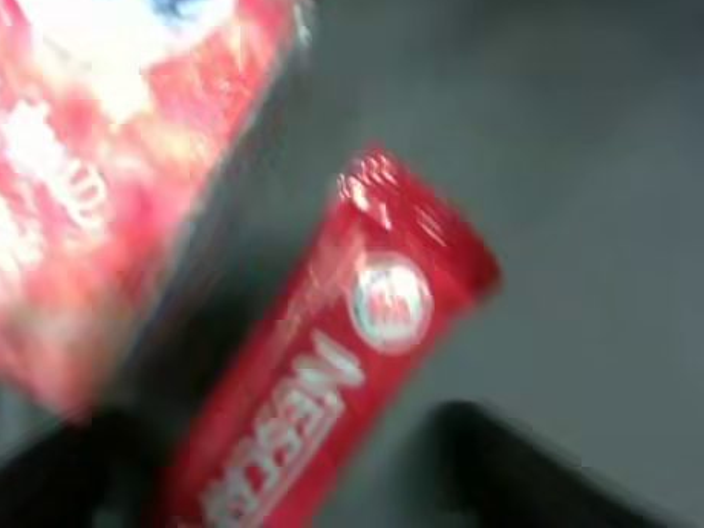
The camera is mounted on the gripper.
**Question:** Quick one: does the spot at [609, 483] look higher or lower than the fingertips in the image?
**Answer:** Lower

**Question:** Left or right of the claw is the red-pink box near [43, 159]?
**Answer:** Left

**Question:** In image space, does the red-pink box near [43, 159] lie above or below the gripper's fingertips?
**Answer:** Above

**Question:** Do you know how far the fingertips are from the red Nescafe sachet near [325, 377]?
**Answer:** 25 millimeters

